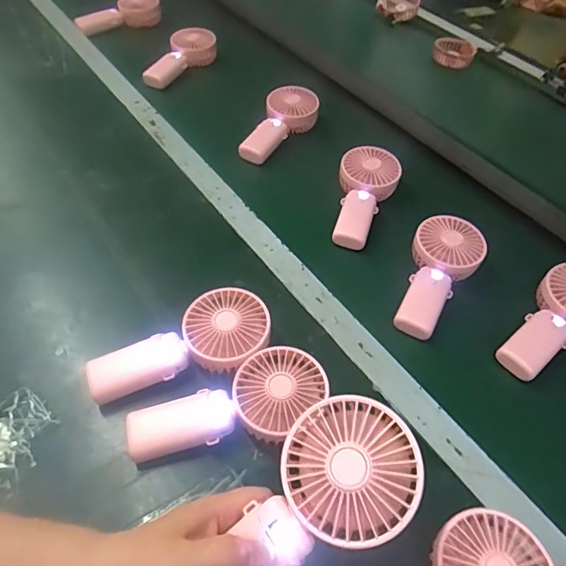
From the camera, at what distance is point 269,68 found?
99.6cm

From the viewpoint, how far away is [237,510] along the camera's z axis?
0.304 m

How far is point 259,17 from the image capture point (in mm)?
1298

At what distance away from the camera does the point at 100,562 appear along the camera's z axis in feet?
0.896

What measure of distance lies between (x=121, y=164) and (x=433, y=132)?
500 millimetres

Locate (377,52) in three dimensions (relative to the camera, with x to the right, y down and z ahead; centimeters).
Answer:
(25.2, -61.5, 120.9)

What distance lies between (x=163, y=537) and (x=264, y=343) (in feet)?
0.668

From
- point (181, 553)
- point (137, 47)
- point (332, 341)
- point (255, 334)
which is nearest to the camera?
point (181, 553)

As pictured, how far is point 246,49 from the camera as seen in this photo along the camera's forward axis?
1.027m

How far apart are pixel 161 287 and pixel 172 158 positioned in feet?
0.774

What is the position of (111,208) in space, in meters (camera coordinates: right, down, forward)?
(-0.233, -0.101, 0.615)

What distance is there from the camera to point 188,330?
1.479ft

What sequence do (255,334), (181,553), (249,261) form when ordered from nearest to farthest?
(181,553)
(255,334)
(249,261)

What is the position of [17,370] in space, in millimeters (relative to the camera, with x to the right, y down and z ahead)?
(-267, 88, 456)

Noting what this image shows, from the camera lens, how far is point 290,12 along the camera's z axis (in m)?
1.277

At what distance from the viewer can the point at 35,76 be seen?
808 millimetres

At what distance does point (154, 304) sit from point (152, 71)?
0.504 metres

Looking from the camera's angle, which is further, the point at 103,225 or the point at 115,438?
the point at 103,225

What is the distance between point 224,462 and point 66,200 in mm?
429

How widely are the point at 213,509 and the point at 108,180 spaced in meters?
0.491

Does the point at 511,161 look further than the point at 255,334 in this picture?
Yes

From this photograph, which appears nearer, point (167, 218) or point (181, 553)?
point (181, 553)

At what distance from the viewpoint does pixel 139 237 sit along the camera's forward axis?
0.595 metres
